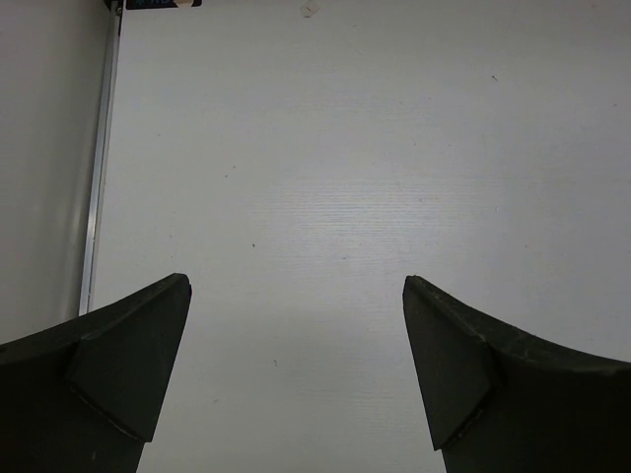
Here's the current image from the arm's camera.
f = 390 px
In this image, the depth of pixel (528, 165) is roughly 18.5 inches.
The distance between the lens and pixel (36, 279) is 17.7 inches.
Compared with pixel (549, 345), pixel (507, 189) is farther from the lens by 15.2 inches.
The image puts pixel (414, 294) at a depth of 5.2 inches.
